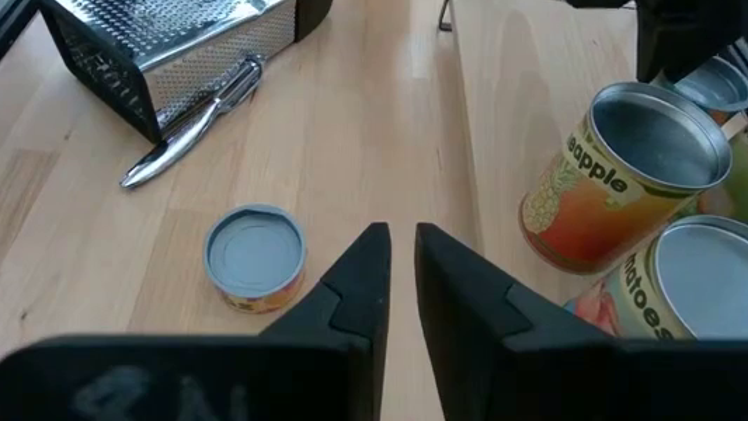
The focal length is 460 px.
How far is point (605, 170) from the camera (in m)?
0.220
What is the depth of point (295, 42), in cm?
45.5
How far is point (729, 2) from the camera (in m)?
0.252
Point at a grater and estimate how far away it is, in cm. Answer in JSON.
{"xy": [157, 32], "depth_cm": 34.3}
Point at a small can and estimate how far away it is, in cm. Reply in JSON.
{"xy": [254, 251], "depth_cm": 29.3}
